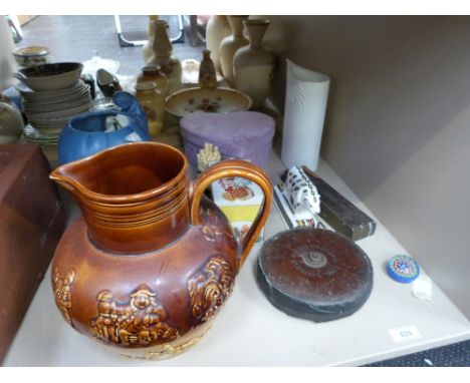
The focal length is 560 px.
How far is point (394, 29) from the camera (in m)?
0.810
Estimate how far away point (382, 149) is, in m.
0.874
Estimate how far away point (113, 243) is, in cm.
63.6
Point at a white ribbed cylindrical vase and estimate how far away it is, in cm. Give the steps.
Pixel: (303, 115)
Edge pixels: (300, 164), (306, 69)
Span in the image = √((306 − 300)² + (164 − 69)²) = 95 px
True span ≈ 16.6 cm
Distance = focal length × true span / span in the image = 560 × 16.6 / 95 = 97.9 cm
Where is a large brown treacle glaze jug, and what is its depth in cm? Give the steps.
Pixel: (148, 249)
Edge pixels: (122, 353), (174, 148)
Span in the image = √((174 − 122)² + (353 − 148)²) = 211 px
True span ≈ 24.3 cm
Distance = focal length × true span / span in the image = 560 × 24.3 / 211 = 64.5 cm
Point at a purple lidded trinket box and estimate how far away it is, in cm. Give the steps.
Pixel: (229, 134)
Edge pixels: (181, 131), (272, 137)
Span in the image = √((272 − 181)² + (137 − 131)²) = 91 px
True span ≈ 16.0 cm
Distance = focal length × true span / span in the image = 560 × 16.0 / 91 = 98.5 cm
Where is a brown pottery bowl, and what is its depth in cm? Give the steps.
Pixel: (50, 75)
Edge pixels: (16, 77), (80, 72)
Span in the image = √((80 − 16)² + (77 − 72)²) = 64 px
True span ≈ 11.3 cm
Distance = focal length × true span / span in the image = 560 × 11.3 / 64 = 98.9 cm
